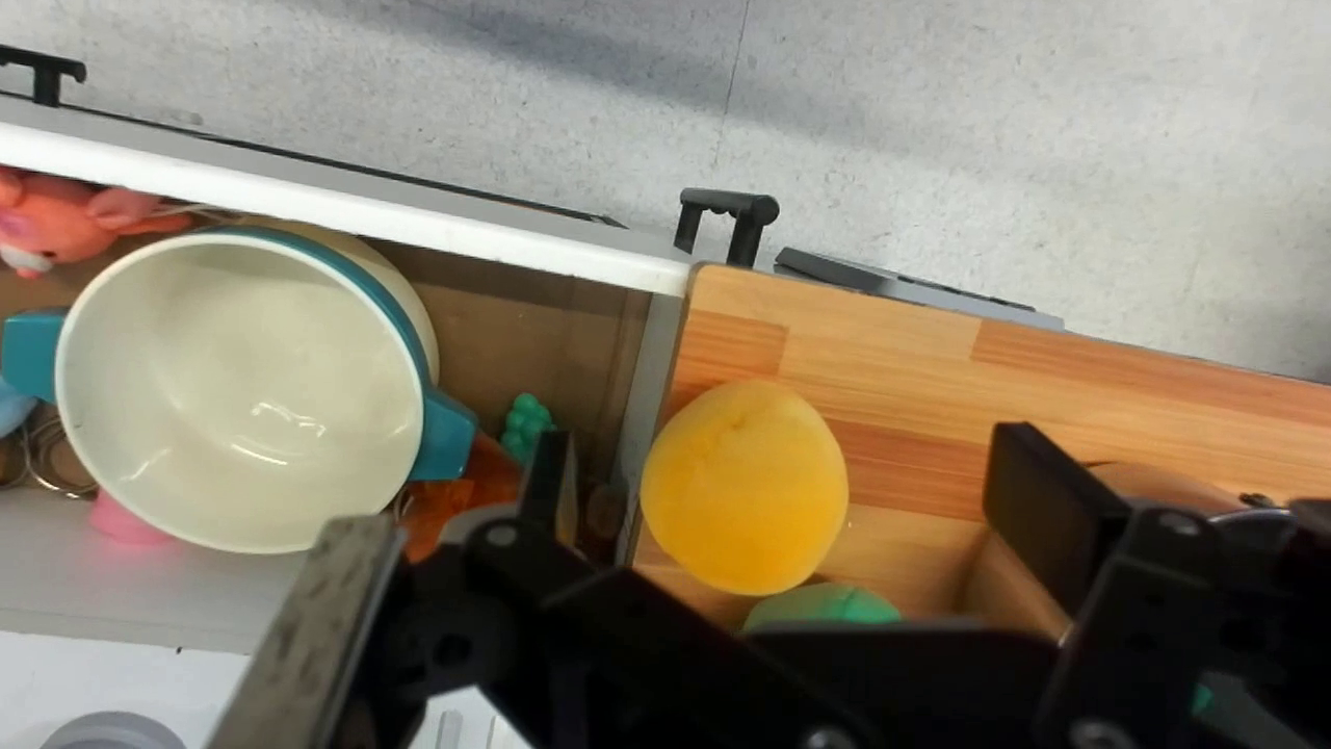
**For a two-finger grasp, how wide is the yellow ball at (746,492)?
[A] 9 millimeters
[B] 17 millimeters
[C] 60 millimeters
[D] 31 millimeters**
C

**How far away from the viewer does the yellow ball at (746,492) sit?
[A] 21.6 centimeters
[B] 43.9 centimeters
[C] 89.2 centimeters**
A

